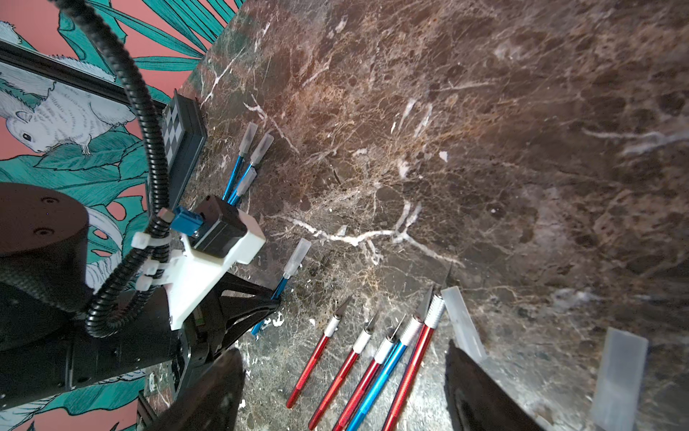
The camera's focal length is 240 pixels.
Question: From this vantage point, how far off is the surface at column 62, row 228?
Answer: Looks like 12.5 cm.

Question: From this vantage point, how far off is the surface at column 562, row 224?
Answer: Looks like 12.7 cm.

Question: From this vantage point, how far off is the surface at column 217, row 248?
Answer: Looks like 16.4 cm.

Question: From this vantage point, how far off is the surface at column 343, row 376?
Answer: Looks like 20.6 cm.

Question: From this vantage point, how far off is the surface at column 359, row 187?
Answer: Looks like 21.6 cm.

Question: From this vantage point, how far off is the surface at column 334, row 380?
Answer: Looks like 21.1 cm.

